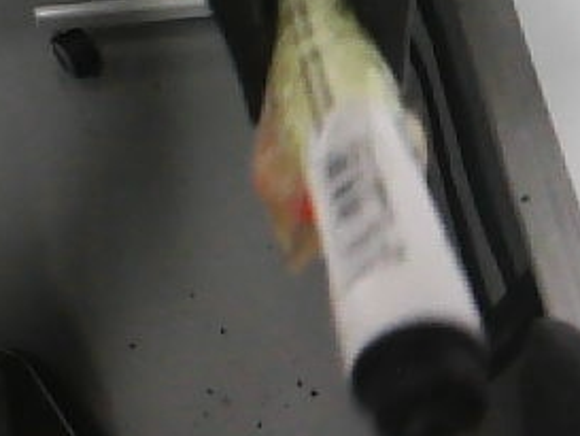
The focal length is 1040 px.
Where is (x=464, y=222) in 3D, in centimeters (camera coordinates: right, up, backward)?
(8.6, -0.2, -51.5)

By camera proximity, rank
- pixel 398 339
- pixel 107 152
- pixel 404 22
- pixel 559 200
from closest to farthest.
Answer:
pixel 398 339
pixel 404 22
pixel 559 200
pixel 107 152

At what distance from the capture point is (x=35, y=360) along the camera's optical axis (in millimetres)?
1143

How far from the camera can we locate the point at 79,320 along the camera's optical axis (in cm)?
118.3

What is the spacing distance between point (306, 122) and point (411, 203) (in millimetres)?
27

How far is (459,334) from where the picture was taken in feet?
0.383

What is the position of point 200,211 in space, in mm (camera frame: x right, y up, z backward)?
(-107, 8, -1243)

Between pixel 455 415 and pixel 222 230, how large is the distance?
3.677ft

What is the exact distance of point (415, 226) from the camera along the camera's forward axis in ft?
0.408

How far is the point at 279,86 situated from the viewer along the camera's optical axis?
16.1cm

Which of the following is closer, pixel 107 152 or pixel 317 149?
pixel 317 149

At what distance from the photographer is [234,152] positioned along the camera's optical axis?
127.1 cm

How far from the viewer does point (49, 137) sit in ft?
4.162

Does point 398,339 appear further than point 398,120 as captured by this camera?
No

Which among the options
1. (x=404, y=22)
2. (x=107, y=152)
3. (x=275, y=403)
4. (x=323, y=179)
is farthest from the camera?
(x=107, y=152)

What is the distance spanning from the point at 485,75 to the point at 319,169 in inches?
8.74

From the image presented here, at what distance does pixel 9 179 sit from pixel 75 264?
0.454 ft

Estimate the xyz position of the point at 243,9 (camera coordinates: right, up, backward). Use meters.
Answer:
(-0.007, 0.033, -0.164)

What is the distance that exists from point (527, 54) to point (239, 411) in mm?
858

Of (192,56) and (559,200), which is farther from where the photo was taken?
(192,56)

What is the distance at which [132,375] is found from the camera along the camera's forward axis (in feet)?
3.809

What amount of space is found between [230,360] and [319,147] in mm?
1047

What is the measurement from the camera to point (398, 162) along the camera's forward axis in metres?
0.133
